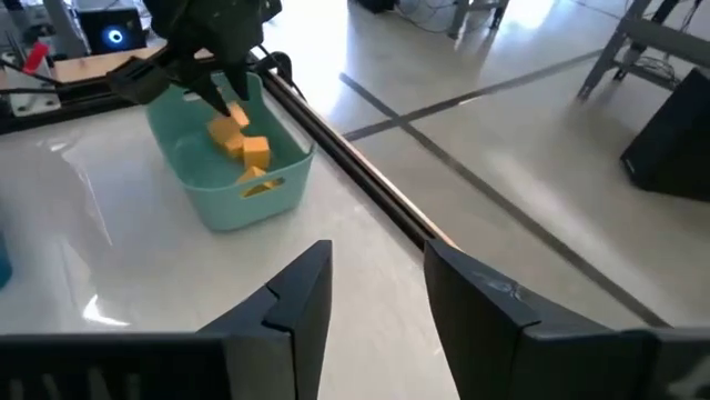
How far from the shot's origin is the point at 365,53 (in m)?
2.619

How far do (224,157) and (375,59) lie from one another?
2322 mm

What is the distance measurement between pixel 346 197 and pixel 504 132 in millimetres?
1902

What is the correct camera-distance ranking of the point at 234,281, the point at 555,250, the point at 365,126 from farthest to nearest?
the point at 365,126, the point at 555,250, the point at 234,281

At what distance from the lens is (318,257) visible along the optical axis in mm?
91

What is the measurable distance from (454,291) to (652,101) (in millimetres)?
3319

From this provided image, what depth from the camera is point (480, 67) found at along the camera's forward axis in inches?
104.91

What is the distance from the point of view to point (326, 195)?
0.446 m

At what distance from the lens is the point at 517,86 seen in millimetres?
2525

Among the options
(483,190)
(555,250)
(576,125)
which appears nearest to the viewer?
(555,250)

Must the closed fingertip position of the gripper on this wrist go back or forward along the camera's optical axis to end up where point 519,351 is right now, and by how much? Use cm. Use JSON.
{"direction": "back", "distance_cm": 4.8}

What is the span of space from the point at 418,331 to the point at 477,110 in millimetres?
2127

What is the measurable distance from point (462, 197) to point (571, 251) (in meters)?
0.504

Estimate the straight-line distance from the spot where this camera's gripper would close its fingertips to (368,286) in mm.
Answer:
264

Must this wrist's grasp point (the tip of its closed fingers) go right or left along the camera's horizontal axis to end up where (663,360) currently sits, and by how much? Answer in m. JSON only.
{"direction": "right", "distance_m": 0.021}

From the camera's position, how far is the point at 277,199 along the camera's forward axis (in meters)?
0.386

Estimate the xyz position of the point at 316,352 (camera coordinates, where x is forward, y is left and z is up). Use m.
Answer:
(0.081, 0.008, -0.035)

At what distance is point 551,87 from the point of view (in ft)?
8.404

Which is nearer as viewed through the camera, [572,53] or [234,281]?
[234,281]

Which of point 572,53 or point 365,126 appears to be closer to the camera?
point 365,126

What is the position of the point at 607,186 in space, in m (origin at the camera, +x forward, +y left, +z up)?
(1.852, -1.310, 0.054)

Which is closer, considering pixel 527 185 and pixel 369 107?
pixel 527 185

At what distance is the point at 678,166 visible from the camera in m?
1.776

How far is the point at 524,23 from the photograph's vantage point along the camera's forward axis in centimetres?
337.3

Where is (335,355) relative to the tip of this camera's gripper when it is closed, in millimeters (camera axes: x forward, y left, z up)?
(204, 26, -119)

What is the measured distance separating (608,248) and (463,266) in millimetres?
1834

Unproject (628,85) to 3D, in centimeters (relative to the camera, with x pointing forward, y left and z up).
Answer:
(270.1, -207.3, 84.0)
